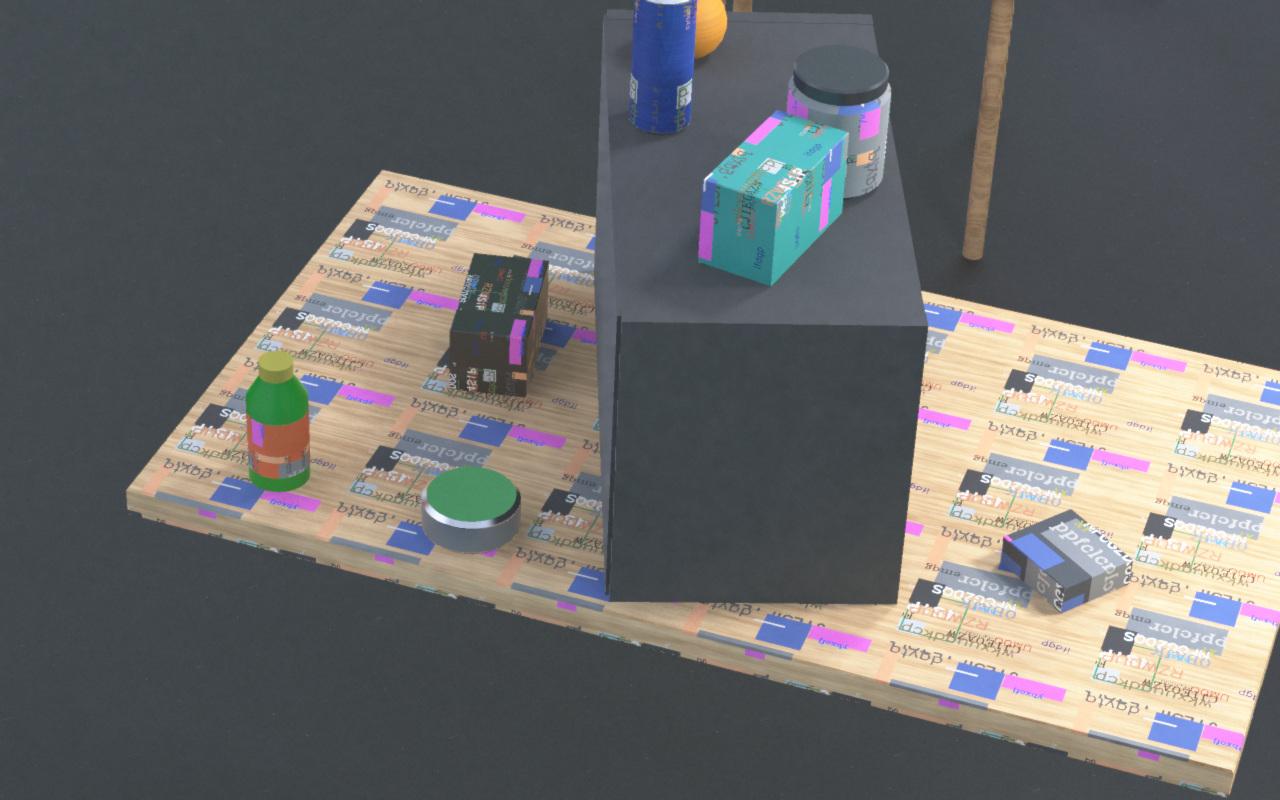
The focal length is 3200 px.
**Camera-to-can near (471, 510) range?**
Approximately 2.71 metres.

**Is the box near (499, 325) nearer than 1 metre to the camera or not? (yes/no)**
no

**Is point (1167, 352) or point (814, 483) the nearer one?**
Point (814, 483), it seems.

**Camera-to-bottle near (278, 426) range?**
Estimated at 2.74 metres.

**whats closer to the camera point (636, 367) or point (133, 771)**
Point (636, 367) is closest.

